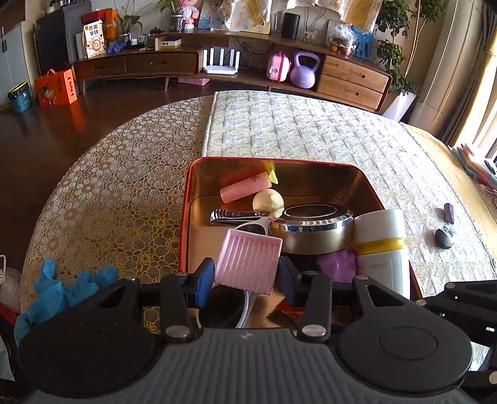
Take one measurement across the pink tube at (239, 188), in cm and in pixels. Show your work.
Real size: about 5.3 cm
Edge pixels: (220, 196), (269, 178)
Apparent size = sqrt((269 - 220)^2 + (196 - 178)^2) = 52 px
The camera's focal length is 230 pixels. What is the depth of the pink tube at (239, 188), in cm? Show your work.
Depth = focal length * real size / apparent size = 230 * 5.3 / 52 = 23.4 cm
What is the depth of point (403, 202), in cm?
30.4
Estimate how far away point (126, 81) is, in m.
1.643
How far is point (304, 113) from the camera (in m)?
0.432
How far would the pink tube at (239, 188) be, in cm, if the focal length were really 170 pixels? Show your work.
Depth = focal length * real size / apparent size = 170 * 5.3 / 52 = 17.3 cm
